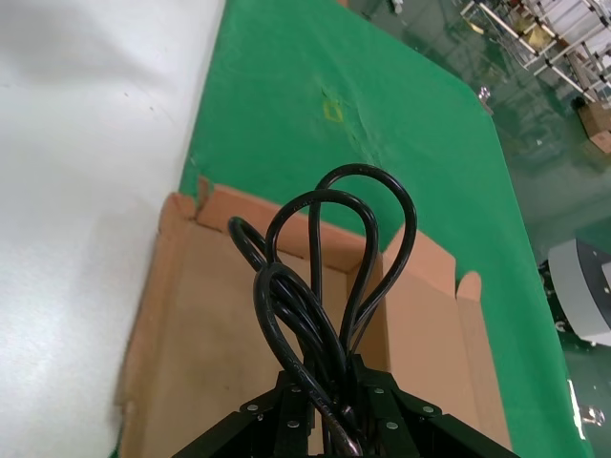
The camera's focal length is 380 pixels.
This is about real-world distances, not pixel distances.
The vector from the point at <593, 105> to the point at <548, 217> has a length of 2.3 metres.
The vector from the point at <484, 79> to the point at <289, 57> has a length of 3.4 metres.
The vector from the point at <403, 60> to the point at <552, 281> has a length of 1.8 metres.
When the point at <289, 57> and the point at <593, 105> are compared by distance to the camera, the closer is the point at <289, 57>.
Along the camera's viewing axis, the point at <484, 79> is 3.3 metres out.
Seen from the camera, the point at <552, 281> lies at a depth of 2.0 metres.
In the depth comparison of the point at <548, 217> and the point at <403, 60>, the closer one is the point at <403, 60>.
The range from the camera to the point at <483, 52> is 3.6 metres.
